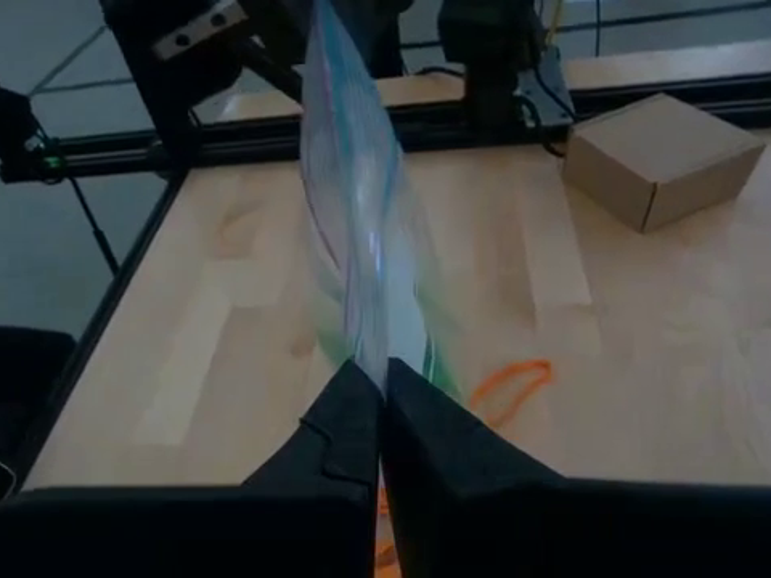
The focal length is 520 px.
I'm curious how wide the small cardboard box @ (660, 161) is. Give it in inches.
5.6
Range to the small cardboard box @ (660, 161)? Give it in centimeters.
42.2
